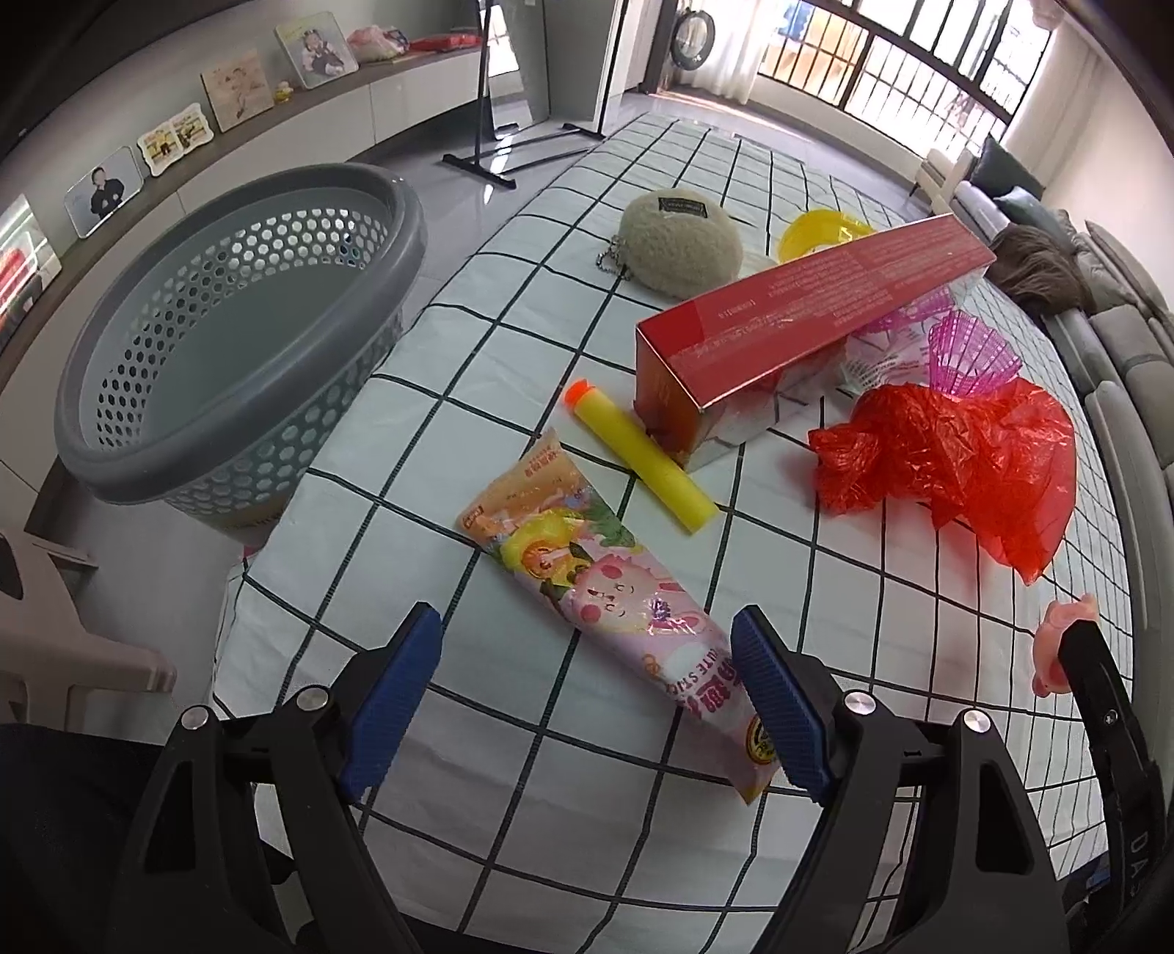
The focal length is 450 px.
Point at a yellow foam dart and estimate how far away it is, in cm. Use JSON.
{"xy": [638, 456], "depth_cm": 15.7}
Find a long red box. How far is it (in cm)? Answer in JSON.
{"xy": [792, 316], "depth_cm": 12.7}
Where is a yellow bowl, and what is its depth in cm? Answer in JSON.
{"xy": [822, 232], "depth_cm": 19.1}
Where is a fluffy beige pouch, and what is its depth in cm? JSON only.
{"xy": [679, 243], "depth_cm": 18.5}
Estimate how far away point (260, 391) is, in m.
0.135
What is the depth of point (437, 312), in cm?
18.4
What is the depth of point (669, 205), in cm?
19.0
